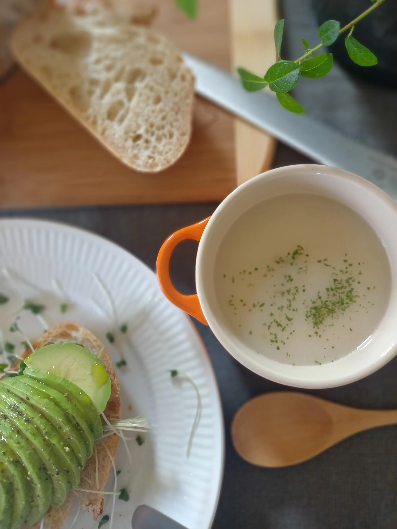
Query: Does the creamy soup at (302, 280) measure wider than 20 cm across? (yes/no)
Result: no
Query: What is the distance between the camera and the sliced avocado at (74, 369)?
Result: It's about 29.5 cm away.
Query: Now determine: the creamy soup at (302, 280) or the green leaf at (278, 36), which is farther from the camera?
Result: The creamy soup, it's more distant.
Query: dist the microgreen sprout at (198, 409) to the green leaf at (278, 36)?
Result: roughly 21.0 cm
